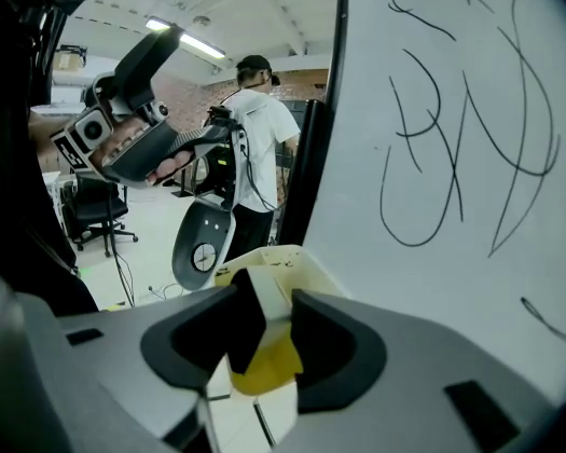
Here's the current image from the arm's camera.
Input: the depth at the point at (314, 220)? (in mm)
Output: 185 millimetres from the camera.
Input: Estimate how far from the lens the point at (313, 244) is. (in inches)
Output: Maybe 7.4 inches.
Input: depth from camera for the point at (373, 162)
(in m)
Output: The depth is 0.116 metres.
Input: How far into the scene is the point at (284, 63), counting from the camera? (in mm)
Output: 1830 millimetres, roughly.
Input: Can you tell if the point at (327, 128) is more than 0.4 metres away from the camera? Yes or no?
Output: No
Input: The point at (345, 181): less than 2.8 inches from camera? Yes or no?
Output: No
